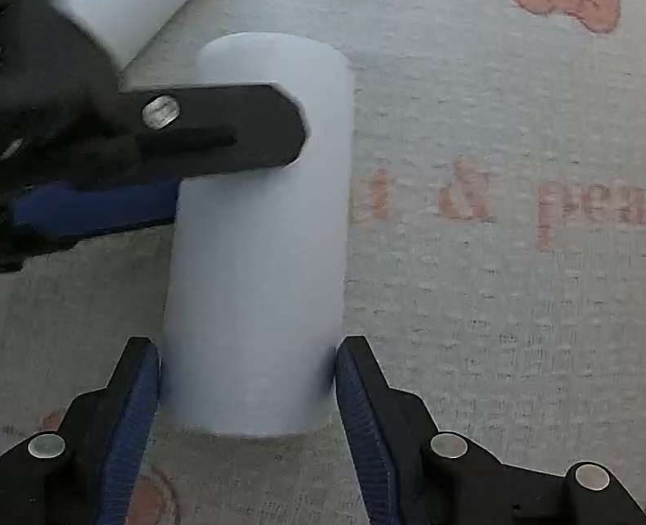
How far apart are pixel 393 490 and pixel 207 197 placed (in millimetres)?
75

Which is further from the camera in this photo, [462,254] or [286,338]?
[462,254]

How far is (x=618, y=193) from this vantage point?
0.147 m

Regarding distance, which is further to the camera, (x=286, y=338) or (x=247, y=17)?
(x=247, y=17)

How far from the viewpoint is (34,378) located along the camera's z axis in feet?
0.470

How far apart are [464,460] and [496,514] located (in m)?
0.013

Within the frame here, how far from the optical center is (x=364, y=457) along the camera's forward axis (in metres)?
0.091

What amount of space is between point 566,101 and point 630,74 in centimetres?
3.5

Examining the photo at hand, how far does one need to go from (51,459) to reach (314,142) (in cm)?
9.0

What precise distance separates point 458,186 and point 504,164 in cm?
1.8

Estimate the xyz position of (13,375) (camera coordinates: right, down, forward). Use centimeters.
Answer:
(-10.2, 4.1, 14.3)

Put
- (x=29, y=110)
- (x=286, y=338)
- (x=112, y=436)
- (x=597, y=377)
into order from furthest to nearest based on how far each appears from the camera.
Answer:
(x=597, y=377) > (x=286, y=338) > (x=112, y=436) > (x=29, y=110)

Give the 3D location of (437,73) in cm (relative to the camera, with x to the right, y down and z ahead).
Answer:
(4.0, -6.2, 15.7)

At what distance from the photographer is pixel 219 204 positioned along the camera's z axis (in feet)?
0.369

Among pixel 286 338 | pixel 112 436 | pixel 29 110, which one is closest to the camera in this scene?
pixel 29 110

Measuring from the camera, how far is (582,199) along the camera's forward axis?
147 millimetres

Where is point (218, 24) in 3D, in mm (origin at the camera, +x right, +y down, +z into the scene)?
(-36, -85, 163)

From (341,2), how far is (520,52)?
2.63 inches

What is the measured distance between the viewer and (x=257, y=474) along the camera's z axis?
0.137 meters

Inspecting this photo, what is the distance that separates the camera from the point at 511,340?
0.140m

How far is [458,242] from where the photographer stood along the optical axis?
0.146 metres

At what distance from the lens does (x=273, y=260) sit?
0.363 feet

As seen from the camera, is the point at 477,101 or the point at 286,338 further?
the point at 477,101
